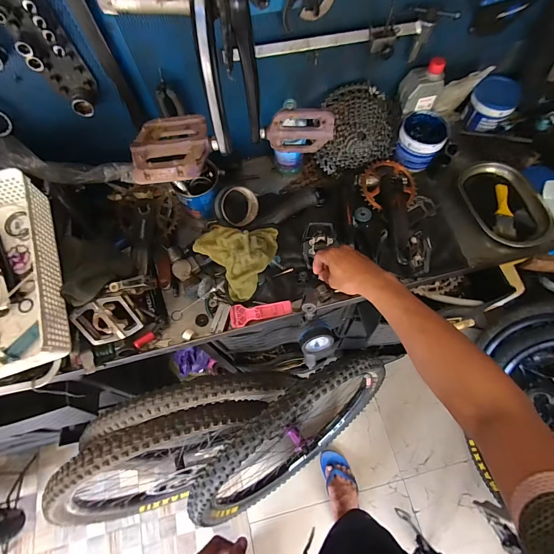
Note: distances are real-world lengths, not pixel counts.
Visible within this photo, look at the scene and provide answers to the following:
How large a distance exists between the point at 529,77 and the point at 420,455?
3.968 ft

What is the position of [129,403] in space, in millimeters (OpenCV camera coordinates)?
(-336, 289, 753)

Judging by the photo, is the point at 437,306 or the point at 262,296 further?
the point at 437,306

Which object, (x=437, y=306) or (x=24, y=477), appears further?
(x=24, y=477)

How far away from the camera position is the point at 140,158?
388 mm

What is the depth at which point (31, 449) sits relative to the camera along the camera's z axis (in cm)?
128.3

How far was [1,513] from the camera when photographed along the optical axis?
3.460ft

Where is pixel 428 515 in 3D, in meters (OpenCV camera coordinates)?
(0.534, 0.839, 1.151)

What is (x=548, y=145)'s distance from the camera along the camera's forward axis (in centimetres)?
73.4

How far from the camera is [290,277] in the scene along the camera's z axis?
0.662m

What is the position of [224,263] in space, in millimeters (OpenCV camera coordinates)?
(-100, -26, 631)

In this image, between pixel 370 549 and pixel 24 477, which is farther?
pixel 24 477

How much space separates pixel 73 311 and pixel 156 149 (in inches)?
12.96

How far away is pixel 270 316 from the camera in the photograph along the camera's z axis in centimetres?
62.3

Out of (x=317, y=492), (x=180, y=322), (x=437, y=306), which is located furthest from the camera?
(x=317, y=492)

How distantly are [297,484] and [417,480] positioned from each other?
439 millimetres

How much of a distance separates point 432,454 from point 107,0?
4.790ft

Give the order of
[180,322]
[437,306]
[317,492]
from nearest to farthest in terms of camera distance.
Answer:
1. [180,322]
2. [437,306]
3. [317,492]

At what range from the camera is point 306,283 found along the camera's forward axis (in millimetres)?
646

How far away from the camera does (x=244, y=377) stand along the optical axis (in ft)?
2.607

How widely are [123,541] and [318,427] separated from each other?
797mm

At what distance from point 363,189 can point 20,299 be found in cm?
68.0

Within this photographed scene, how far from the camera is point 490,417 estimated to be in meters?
0.343
